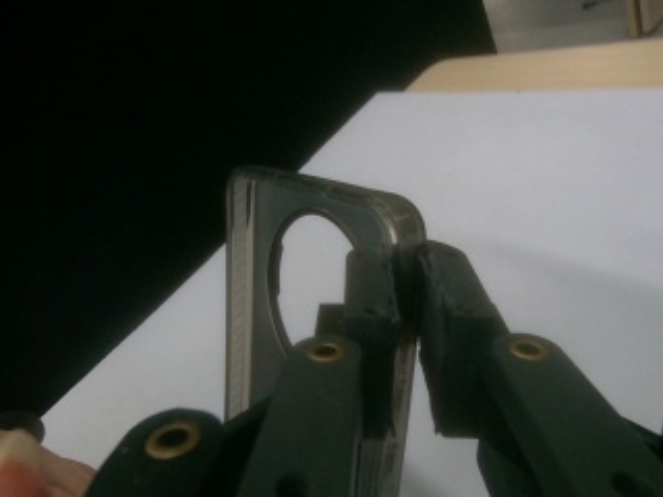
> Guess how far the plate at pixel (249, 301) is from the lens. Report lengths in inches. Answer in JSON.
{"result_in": 7.0}
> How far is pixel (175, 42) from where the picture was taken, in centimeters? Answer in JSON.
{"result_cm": 101.0}
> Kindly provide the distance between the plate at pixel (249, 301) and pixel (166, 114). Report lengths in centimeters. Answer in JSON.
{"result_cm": 93.7}
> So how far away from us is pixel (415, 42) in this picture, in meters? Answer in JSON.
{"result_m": 1.405}
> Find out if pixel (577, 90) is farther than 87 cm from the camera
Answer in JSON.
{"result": false}
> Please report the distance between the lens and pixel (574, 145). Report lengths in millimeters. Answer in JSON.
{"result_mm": 298}
